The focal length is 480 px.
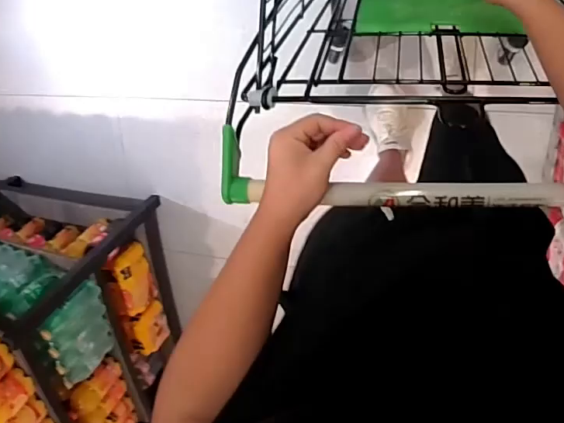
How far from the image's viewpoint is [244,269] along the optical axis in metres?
0.450

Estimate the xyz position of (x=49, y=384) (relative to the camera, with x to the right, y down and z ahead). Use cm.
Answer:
(-71.6, 56.2, 128.5)

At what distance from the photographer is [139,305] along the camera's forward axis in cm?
165.1

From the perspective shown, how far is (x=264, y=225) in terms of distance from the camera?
46.1 centimetres

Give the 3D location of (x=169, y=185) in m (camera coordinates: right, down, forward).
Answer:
(-0.421, -0.089, 1.753)

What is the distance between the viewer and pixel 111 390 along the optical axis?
1479 millimetres

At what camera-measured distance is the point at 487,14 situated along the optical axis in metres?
0.597

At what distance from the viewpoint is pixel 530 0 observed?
0.404 metres

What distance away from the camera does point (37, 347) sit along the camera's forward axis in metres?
1.218

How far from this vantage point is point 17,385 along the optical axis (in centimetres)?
104.0

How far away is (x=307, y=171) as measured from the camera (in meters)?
0.460
